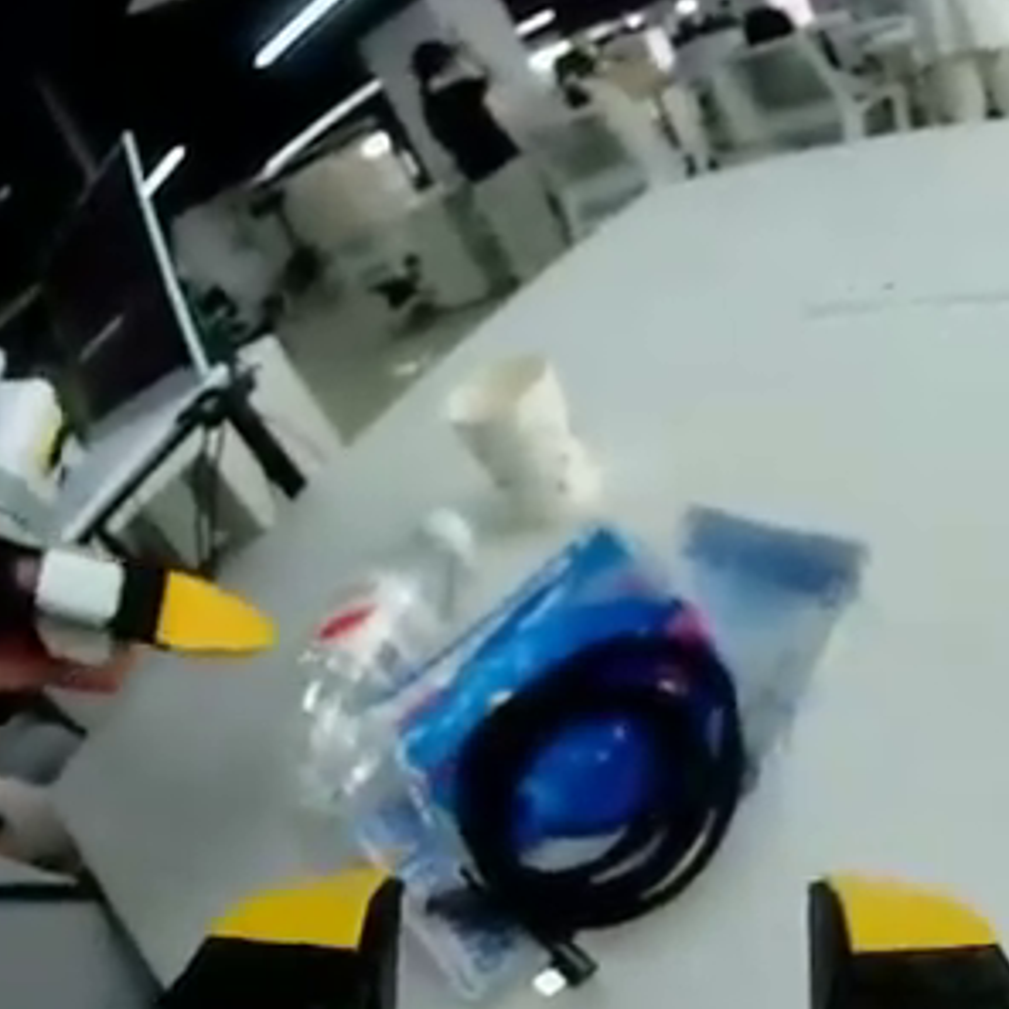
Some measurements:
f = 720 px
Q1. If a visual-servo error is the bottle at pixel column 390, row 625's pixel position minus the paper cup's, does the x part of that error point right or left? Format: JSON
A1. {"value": "left"}

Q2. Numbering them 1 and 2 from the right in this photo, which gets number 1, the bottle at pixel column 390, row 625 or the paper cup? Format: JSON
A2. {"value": "the paper cup"}

